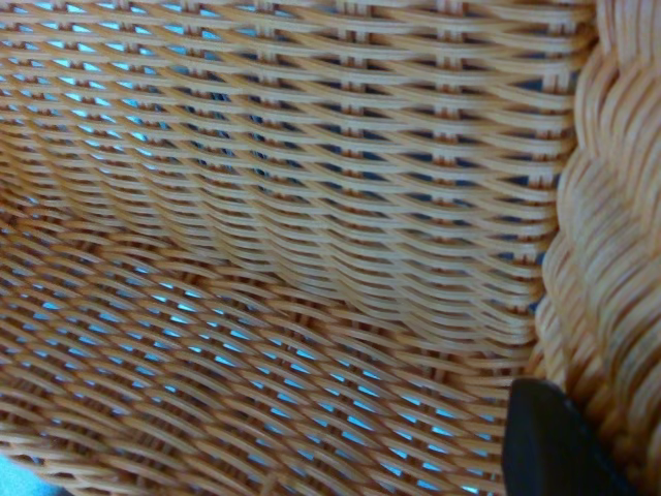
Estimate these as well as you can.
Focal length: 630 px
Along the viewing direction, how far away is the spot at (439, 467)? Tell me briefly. 207 millimeters or so.
